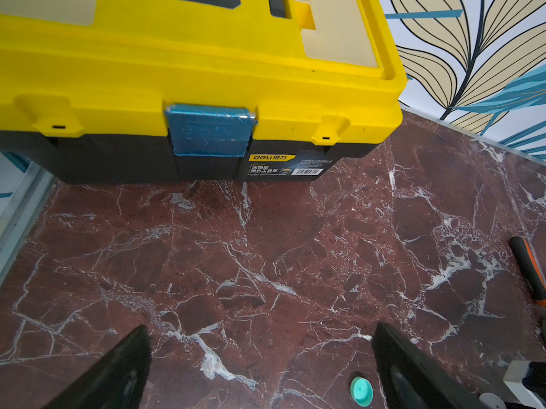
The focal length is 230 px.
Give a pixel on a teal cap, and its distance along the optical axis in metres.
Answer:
[362, 392], 0.286 metres

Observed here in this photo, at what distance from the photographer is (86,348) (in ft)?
0.73

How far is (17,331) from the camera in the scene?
21.2 cm

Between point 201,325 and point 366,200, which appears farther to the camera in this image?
point 366,200

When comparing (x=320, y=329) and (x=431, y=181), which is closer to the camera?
(x=320, y=329)

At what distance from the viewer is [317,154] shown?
272 mm

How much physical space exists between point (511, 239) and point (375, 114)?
435 millimetres

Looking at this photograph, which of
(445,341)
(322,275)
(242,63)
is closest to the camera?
(242,63)

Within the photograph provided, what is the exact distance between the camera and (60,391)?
0.21 meters

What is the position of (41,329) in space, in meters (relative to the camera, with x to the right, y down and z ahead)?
(-0.230, 0.116, 0.217)

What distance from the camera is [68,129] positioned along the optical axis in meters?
0.15

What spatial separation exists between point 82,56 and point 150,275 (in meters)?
0.21

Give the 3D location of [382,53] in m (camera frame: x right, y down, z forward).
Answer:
(0.097, -0.126, 0.209)

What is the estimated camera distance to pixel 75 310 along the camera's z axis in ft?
0.75

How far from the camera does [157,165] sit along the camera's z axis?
0.779 feet

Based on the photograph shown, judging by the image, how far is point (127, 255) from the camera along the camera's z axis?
0.26 meters

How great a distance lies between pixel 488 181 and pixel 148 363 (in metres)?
0.63

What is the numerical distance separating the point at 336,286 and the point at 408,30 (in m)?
0.41
